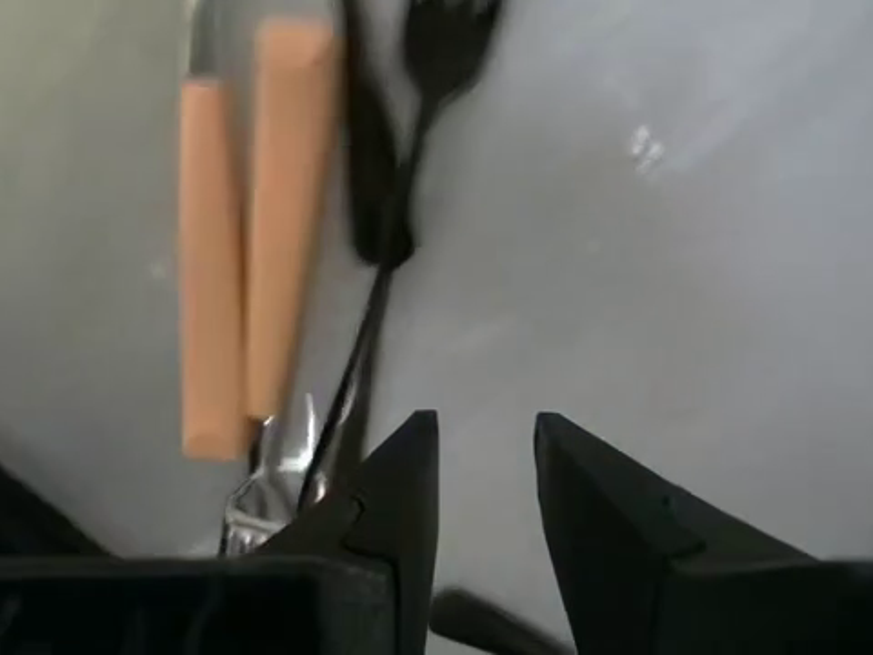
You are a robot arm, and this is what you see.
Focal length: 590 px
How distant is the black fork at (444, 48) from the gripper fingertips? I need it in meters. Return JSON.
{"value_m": 0.104}
